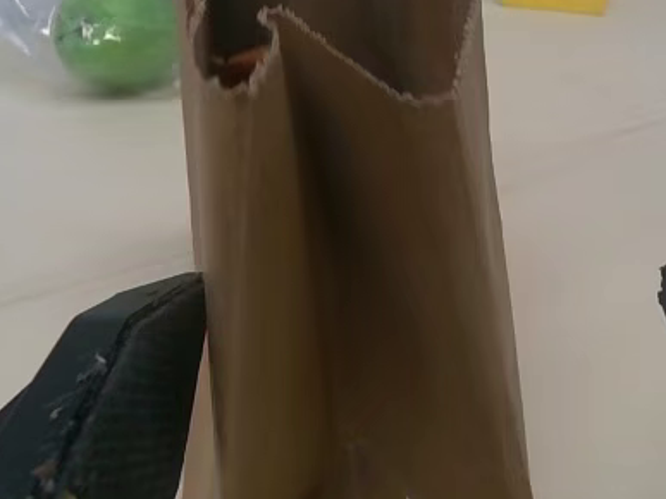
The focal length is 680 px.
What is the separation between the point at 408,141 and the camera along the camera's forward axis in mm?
79

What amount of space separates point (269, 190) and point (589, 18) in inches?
22.30

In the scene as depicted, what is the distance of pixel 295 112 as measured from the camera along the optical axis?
86 mm

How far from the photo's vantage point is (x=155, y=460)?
78 mm

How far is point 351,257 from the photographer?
0.317 feet

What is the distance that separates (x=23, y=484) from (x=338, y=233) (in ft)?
0.163

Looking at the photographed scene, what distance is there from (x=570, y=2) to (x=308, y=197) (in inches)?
22.29

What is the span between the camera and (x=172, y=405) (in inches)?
3.28

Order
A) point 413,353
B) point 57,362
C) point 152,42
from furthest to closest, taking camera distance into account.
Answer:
point 152,42 > point 413,353 > point 57,362

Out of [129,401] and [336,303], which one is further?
[336,303]

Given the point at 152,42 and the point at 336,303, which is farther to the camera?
the point at 152,42

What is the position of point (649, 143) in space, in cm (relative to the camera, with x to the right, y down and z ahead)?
(18.3, -6.2, 38.0)

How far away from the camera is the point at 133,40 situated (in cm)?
40.0

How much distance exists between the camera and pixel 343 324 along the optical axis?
0.104 metres

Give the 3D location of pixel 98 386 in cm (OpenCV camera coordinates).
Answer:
(-2.2, 1.3, 6.8)

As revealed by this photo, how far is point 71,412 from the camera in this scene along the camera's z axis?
0.065 meters

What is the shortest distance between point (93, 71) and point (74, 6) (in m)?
0.037

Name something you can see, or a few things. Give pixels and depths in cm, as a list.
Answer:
- paper bag (343, 343): 10.6 cm
